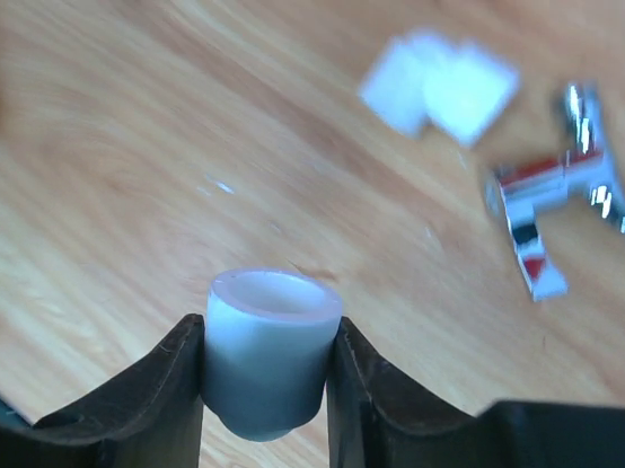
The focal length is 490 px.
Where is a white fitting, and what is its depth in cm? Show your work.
Location: (274, 309)
Endpoints: (243, 438), (283, 270)
Size in pixels = √((283 − 243)² + (438 − 270)²) = 173 px
Actual size ≈ 4.3 cm
Depth = focal length × actual size / size in pixels = 490 × 4.3 / 173 = 12.2 cm
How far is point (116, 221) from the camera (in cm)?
29.8
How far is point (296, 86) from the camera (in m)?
0.264
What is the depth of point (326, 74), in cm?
26.0
